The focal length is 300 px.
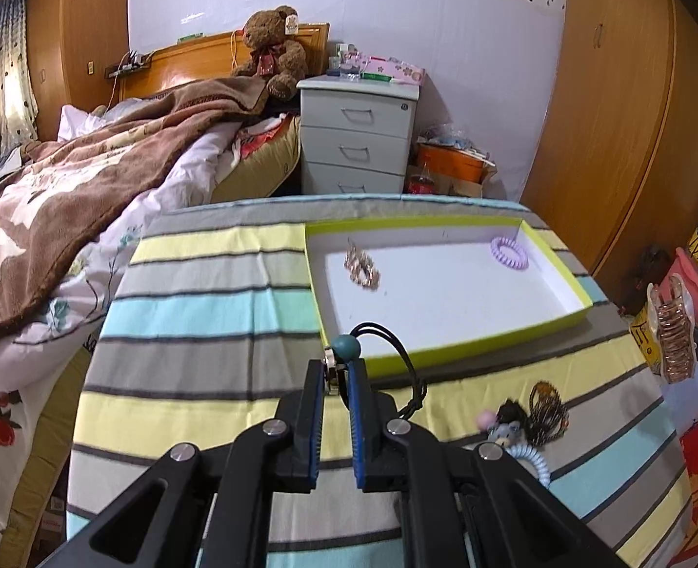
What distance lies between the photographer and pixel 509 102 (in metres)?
1.049

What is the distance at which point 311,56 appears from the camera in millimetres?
1033

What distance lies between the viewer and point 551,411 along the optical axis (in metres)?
0.179

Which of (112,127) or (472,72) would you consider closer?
(112,127)

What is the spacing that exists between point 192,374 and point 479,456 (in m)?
0.198

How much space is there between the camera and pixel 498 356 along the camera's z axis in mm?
225

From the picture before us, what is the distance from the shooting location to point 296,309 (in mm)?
244

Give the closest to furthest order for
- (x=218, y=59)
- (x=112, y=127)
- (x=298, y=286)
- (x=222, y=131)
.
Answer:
1. (x=298, y=286)
2. (x=222, y=131)
3. (x=112, y=127)
4. (x=218, y=59)

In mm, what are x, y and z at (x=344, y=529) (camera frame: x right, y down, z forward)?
(-1, 140, 130)

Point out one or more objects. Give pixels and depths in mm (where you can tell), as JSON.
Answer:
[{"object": "green tray", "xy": [456, 353], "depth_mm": 204}, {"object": "purple coil tie", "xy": [510, 250]}, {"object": "gold brooch", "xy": [362, 270], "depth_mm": 279}, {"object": "striped worktop", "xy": [193, 316], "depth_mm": 228}, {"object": "teal-bead cord", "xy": [347, 347]}]

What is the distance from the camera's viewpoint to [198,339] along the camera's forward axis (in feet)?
0.700

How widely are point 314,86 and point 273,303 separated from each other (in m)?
0.873

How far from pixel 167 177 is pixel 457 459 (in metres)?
0.700

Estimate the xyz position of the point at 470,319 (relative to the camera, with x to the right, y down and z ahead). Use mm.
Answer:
(109, 31, 251)

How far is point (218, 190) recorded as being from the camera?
2.236 feet

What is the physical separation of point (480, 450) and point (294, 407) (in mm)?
55

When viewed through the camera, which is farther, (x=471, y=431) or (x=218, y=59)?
(x=218, y=59)

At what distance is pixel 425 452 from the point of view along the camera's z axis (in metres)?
0.065
